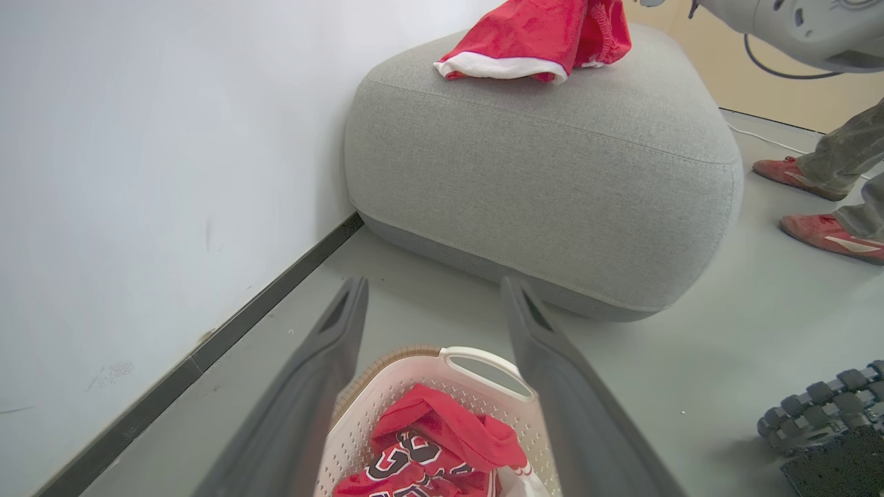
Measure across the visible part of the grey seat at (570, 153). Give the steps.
Real size ~ 51.9 cm
Edge pixels: (365, 77), (736, 216)
Size in the image = sqrt((736 - 365)**2 + (216 - 77)**2) = 396 px
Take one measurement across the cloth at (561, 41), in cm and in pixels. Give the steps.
Real size ~ 22.2 cm
Edge pixels: (460, 41), (630, 41)
Size in the image = 630 - 460 = 170 px
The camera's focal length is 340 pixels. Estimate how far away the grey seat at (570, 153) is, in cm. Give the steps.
Depth = focal length * real size / size in the image = 340 * 51.9 / 396 = 44.6 cm
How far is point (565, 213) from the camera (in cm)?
42.9
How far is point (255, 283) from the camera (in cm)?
51.5
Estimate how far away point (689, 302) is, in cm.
64.4
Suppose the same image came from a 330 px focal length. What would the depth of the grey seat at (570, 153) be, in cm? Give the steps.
Depth = focal length * real size / size in the image = 330 * 51.9 / 396 = 43.2 cm
